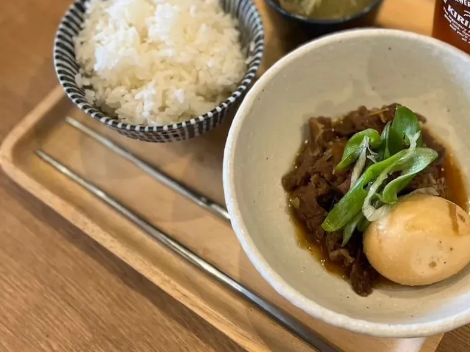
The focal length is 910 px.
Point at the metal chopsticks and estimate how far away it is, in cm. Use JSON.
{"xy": [217, 273], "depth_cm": 47.1}
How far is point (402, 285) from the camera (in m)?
0.44
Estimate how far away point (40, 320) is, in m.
0.47
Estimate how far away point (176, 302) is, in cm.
47.4
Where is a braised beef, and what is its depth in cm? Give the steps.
Pixel: (332, 185)
Edge pixels: (332, 263), (360, 106)
Apparent size = √((360 - 332)² + (263 - 106)²) = 159 px
Physical size ≈ 8.0 cm
Depth = focal length × physical size / apparent size = 910 × 8.0 / 159 = 45.8 cm
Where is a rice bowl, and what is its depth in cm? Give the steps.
Pixel: (159, 48)
Edge pixels: (54, 64), (262, 35)
Apparent size = √((262 - 54)² + (64 - 35)²) = 210 px
Physical size ≈ 11.4 cm
Depth = focal length × physical size / apparent size = 910 × 11.4 / 210 = 49.4 cm
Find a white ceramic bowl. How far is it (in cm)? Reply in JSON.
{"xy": [449, 116], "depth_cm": 49.0}
